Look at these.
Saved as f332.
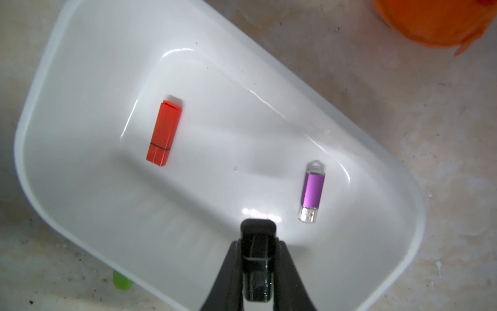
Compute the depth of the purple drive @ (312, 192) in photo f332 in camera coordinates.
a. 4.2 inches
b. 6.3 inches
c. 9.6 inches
b.
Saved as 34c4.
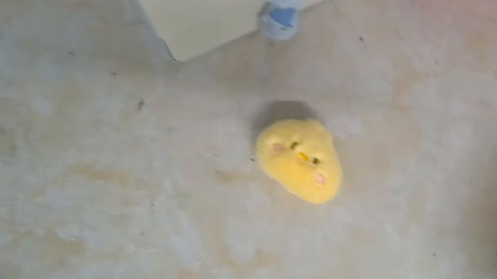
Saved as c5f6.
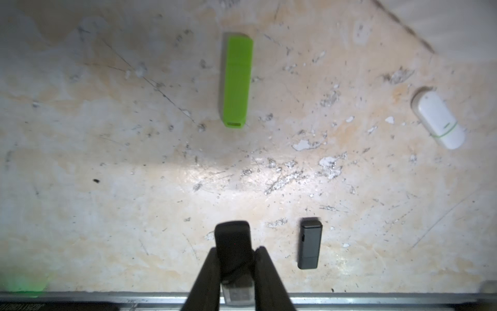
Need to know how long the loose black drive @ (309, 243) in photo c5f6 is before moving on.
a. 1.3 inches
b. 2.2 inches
b.
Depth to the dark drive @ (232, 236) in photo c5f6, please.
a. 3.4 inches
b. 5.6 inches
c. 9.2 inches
a.
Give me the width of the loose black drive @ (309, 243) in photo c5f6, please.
0.8 inches
